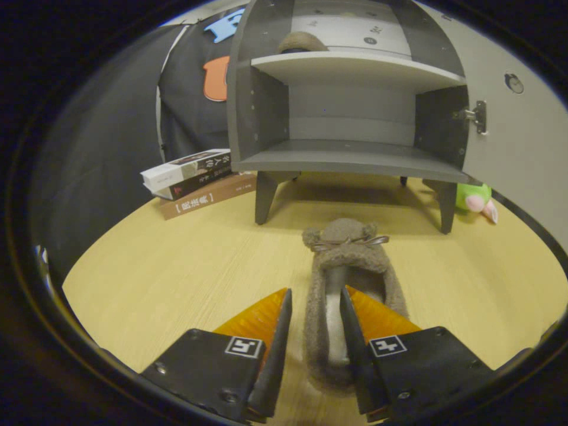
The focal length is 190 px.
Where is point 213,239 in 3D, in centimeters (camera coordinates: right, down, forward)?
(-12.8, 5.2, 32.9)

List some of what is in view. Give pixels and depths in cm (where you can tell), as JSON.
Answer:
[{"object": "wooden table", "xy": [177, 278], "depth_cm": 24.3}, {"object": "grey shoe cabinet", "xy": [351, 156], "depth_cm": 27.1}, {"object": "brown fuzzy slipper", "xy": [348, 260], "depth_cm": 15.2}, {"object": "cabinet door", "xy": [520, 147]}]

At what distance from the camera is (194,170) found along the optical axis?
42.2 centimetres

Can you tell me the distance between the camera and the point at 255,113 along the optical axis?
282 mm

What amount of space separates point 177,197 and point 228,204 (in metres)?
0.13

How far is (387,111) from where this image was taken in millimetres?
376

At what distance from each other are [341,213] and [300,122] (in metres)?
0.30

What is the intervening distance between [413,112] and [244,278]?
563 millimetres

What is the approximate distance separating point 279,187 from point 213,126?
1.580 feet

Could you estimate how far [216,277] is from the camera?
24.5 centimetres

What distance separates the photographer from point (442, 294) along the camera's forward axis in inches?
6.36

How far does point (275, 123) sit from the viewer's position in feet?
1.23

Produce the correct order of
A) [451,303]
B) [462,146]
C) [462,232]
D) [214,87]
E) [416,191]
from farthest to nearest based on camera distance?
[214,87] → [416,191] → [462,232] → [462,146] → [451,303]

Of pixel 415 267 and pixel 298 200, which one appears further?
pixel 298 200

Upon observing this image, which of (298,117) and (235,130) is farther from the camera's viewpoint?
(298,117)

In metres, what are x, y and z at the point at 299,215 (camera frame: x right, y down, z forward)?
(0.030, 0.005, 0.385)

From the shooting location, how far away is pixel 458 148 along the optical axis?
20.4 cm

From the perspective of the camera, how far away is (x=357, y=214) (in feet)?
1.22
